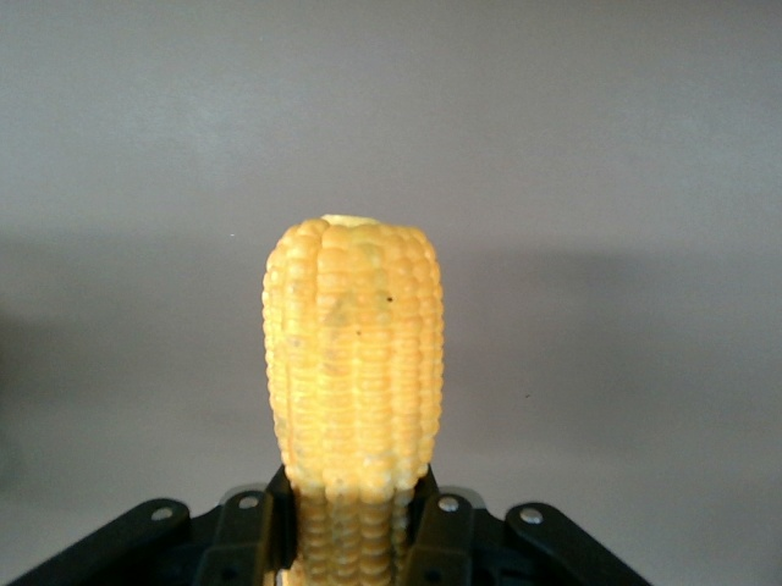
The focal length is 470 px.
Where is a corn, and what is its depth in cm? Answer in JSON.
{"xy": [351, 283], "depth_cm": 11.1}
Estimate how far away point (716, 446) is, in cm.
39.8
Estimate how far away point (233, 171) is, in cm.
36.4
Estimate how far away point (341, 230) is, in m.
0.12
